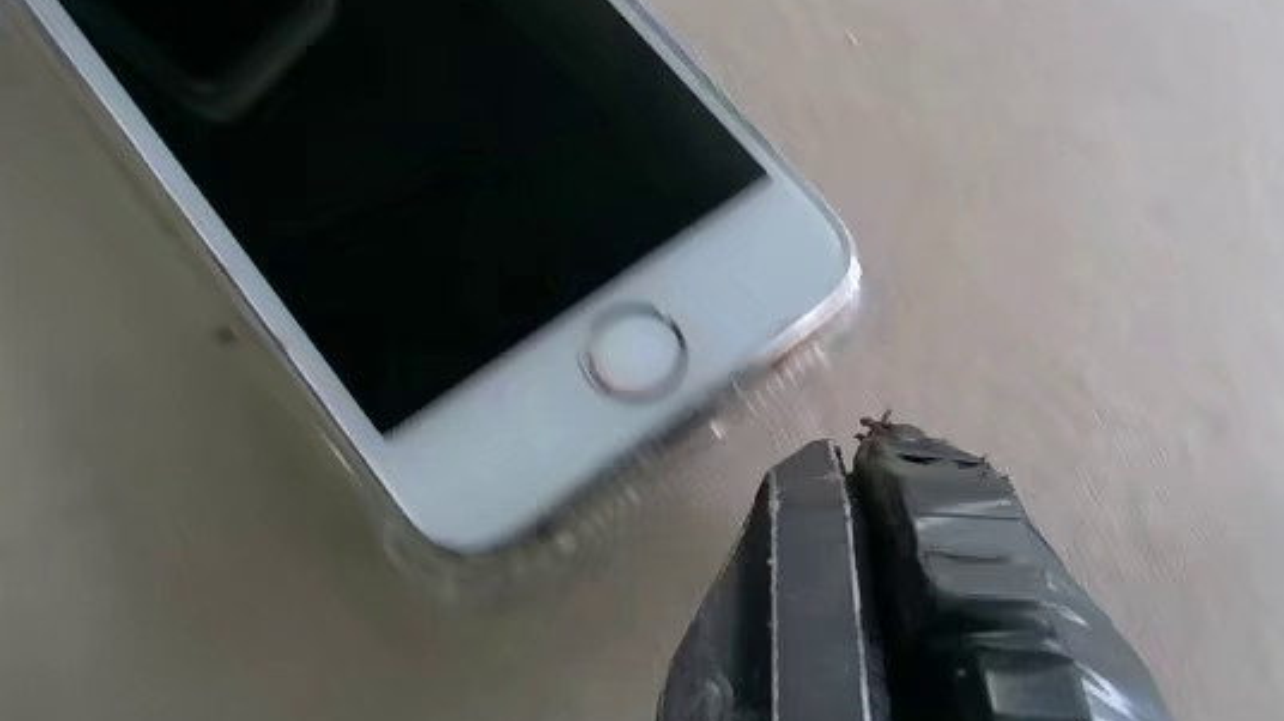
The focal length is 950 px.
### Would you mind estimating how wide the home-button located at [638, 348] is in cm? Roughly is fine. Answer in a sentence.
In reality, the home-button located at [638, 348] is 1 cm wide.

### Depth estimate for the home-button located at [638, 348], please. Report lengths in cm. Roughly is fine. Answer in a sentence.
As far as I can tell, the home-button located at [638, 348] is 11 cm from the camera.

